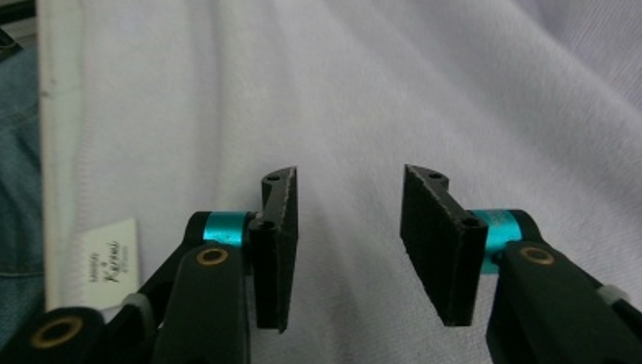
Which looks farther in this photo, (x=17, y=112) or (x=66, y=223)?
(x=17, y=112)

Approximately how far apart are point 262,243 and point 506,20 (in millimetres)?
163

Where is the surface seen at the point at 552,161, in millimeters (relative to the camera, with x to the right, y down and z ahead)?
(86, -8, 134)

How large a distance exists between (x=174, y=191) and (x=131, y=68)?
72 mm

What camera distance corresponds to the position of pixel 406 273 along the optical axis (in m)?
0.106

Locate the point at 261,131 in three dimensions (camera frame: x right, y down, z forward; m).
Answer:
(-0.024, -0.020, 0.141)

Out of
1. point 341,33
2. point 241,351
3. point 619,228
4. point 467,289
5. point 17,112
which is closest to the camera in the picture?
point 241,351

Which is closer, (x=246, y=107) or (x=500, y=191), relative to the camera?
(x=500, y=191)

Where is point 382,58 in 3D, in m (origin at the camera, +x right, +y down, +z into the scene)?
(0.028, -0.056, 0.161)

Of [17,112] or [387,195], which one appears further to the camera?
[17,112]

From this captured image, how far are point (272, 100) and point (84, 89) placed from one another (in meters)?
0.088

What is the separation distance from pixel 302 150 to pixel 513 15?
0.124 meters

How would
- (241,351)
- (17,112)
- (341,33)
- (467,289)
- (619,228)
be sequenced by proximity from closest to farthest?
(241,351) → (467,289) → (619,228) → (341,33) → (17,112)

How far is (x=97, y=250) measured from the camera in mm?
123

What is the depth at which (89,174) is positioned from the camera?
0.450 ft

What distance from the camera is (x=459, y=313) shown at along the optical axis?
7.4 cm

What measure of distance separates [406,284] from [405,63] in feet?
0.324

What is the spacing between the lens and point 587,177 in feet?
0.422

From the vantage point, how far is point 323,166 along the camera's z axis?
0.134 m

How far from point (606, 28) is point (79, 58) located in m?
0.246

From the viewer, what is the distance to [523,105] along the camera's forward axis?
145mm

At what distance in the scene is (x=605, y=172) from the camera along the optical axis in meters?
0.129

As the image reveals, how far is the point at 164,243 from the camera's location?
0.403ft
